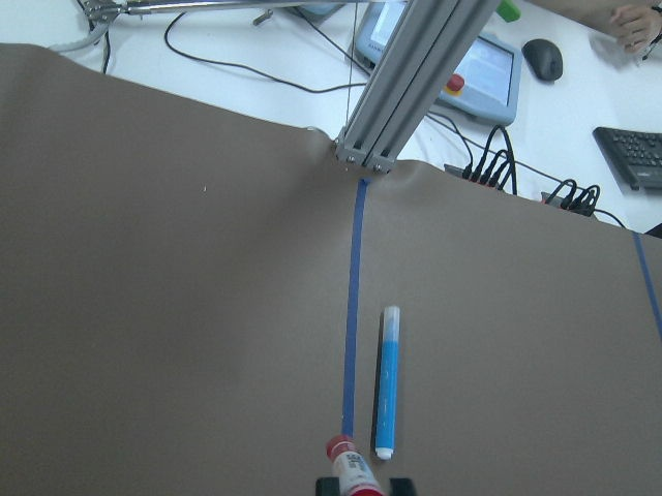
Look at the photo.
farther from viewpoint pixel (42, 297) vs pixel (347, 462) ... Pixel (42, 297)
straight-line distance pixel (145, 168) to pixel (71, 247) ... 100 millimeters
Euclidean distance pixel (347, 462) to pixel (310, 86) ... 619 millimeters
